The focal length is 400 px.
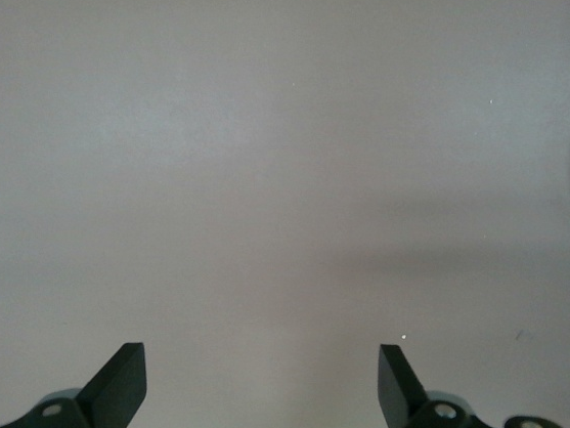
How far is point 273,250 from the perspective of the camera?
0.642 metres

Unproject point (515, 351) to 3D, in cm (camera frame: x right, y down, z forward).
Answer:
(38.3, 22.9, 65.1)

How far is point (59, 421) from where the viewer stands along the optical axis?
0.101 m

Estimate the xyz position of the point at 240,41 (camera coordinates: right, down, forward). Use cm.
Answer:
(-6.6, -25.9, 59.8)

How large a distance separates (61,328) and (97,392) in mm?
672

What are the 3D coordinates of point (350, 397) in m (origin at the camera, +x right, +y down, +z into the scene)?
(0.113, 0.316, 0.676)

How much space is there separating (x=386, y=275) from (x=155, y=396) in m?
0.454

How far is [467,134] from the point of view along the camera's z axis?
60.3 centimetres

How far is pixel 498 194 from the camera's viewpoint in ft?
2.015

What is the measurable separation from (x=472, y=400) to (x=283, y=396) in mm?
322

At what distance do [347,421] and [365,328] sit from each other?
176 mm

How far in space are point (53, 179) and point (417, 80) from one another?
594 mm

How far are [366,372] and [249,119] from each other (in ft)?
1.512

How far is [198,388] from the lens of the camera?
68.6 cm

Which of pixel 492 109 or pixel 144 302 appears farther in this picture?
pixel 144 302

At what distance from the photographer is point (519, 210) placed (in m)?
0.617

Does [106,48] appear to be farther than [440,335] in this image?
No

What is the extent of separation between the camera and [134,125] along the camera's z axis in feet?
2.045

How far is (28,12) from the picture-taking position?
605 mm

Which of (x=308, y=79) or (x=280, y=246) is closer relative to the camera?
(x=308, y=79)

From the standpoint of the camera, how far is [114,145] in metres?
0.629
